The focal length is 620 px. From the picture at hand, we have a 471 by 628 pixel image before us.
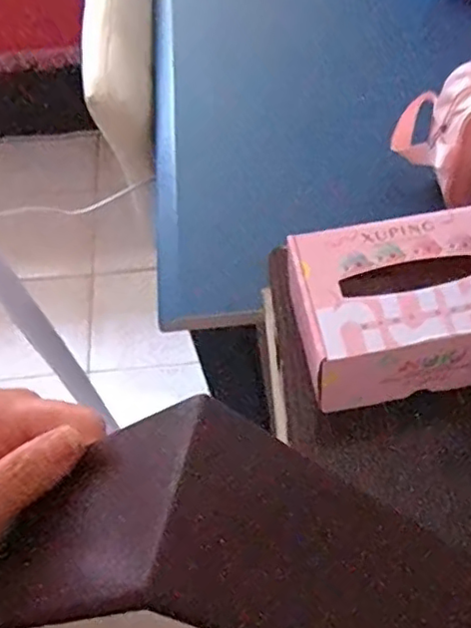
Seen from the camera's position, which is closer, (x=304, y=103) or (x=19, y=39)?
(x=304, y=103)

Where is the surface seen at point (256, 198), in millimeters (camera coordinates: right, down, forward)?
(51, -224, 1299)

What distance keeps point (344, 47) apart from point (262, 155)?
246 mm

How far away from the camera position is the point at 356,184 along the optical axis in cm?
125.5

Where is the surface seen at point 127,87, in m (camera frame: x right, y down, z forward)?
(-0.144, -0.311, 0.961)

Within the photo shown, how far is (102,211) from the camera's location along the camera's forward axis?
1931mm

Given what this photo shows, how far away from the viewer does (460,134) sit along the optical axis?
68.1cm

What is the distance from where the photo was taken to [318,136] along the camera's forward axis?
126.5 cm

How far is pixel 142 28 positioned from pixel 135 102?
0.538 ft

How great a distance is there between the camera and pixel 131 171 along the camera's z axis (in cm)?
101.1

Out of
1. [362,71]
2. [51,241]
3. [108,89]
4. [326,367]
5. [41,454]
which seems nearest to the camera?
[41,454]

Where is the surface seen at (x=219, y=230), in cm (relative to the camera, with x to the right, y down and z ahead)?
(-2.6, -16.3, 132.2)

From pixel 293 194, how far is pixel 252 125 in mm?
154

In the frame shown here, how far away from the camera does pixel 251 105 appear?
129.9 cm

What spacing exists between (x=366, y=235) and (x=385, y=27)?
0.82 m

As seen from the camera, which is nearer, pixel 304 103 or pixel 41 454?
pixel 41 454

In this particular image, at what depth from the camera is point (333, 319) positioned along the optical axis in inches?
19.11

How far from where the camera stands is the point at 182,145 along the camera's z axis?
1.29 metres

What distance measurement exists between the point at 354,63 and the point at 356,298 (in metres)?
0.85

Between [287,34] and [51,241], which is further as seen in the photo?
[51,241]

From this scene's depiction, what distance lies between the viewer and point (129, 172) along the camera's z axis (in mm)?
1012

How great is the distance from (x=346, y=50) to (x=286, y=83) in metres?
0.13

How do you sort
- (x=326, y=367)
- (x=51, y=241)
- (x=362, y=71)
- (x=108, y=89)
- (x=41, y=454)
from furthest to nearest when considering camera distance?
(x=51, y=241) → (x=362, y=71) → (x=108, y=89) → (x=326, y=367) → (x=41, y=454)
